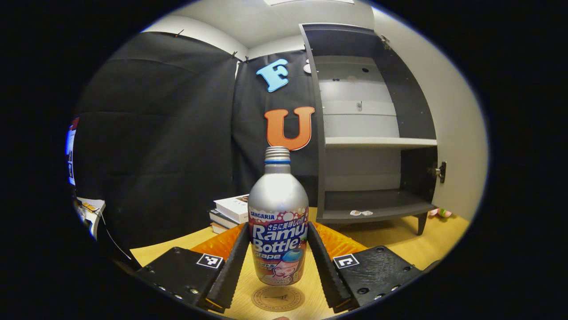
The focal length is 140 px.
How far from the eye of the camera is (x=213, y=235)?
38.0cm

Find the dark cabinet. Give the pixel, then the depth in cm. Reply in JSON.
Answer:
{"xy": [372, 133], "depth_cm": 48.3}

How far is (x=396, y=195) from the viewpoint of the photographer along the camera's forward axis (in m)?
0.364

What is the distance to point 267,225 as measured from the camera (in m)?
0.106

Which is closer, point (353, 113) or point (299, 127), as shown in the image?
point (353, 113)

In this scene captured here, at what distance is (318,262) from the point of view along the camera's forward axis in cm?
7.9

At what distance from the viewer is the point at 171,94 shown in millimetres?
536

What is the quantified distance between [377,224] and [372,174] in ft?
0.748

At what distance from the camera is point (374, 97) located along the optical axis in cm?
47.1

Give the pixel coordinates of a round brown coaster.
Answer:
(278,298)

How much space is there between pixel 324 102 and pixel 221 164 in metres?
0.688

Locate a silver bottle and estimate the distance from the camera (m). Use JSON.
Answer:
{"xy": [278, 209], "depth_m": 0.106}

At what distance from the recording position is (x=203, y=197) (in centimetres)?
71.8

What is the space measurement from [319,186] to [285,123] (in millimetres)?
557

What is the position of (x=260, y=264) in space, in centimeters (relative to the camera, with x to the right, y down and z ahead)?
(-2.2, 12.0, 10.8)

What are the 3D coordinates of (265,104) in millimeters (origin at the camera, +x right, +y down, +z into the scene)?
(-112, -418, 852)

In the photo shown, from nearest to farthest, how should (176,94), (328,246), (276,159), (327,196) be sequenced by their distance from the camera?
(328,246) < (276,159) < (327,196) < (176,94)

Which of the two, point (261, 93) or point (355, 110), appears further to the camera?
point (261, 93)

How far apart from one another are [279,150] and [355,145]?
0.785ft

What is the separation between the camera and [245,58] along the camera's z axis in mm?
990
